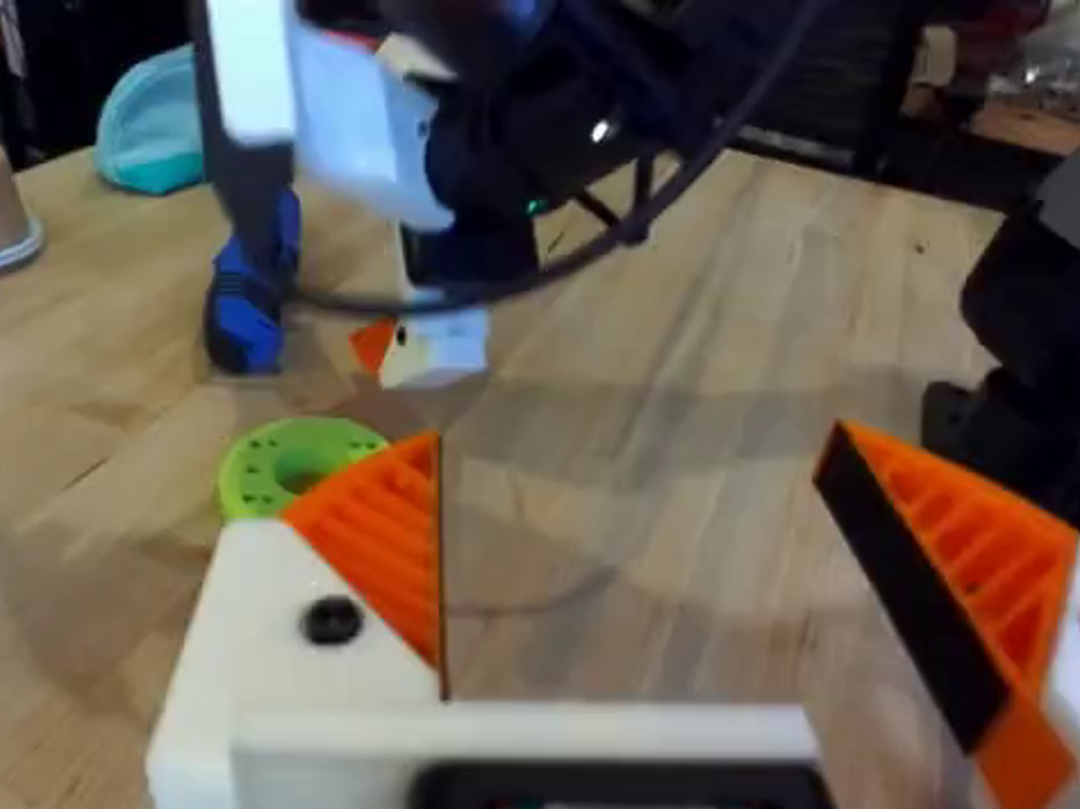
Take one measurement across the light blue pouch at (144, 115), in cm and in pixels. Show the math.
Physical size: about 9.5 cm
Endpoints: (140, 64), (152, 193)
Apparent size = sqrt((152 - 140)^2 + (193 - 64)^2) = 130 px
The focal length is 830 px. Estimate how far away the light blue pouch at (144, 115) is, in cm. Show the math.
Distance from the camera = focal length * physical size / apparent size = 830 * 9.5 / 130 = 60.7 cm
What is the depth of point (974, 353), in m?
0.58
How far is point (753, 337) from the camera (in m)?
0.57
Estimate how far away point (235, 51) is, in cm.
24.7
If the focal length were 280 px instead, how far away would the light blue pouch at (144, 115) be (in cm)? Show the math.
Distance from the camera = focal length * physical size / apparent size = 280 * 9.5 / 130 = 20.5 cm
